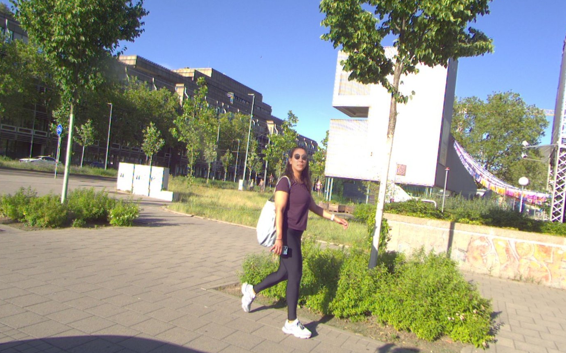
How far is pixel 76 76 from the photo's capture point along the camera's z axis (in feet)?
29.7

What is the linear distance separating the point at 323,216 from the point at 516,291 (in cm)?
459

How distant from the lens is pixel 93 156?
77777 mm

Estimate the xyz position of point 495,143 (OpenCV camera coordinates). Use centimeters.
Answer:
(3833, -561, 7248)

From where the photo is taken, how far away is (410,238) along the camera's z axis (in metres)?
8.78

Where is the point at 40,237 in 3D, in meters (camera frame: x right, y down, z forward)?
(-4.14, 1.00, 6.92)

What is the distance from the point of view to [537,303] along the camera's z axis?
6.05 m

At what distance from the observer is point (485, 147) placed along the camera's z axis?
6599 centimetres

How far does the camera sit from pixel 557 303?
243 inches

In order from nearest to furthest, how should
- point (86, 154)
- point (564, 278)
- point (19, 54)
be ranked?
point (564, 278)
point (19, 54)
point (86, 154)

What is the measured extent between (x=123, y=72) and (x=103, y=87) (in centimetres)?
61

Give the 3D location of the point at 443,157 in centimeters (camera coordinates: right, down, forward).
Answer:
(1319, -150, 3304)

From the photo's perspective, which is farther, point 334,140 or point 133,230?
point 334,140

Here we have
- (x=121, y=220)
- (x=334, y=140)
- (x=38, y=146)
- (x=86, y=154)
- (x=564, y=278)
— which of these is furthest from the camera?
(x=86, y=154)

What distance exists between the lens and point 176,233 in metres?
8.70

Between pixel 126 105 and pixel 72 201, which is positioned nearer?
pixel 72 201

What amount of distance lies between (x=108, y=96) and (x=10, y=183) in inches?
483

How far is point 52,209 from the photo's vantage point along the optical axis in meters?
7.94

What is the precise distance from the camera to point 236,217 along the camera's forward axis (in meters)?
11.9

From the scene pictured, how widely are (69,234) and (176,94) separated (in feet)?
253

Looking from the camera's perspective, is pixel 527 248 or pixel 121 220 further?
pixel 121 220

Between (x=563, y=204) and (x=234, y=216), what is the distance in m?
11.4

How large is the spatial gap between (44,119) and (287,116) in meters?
49.8
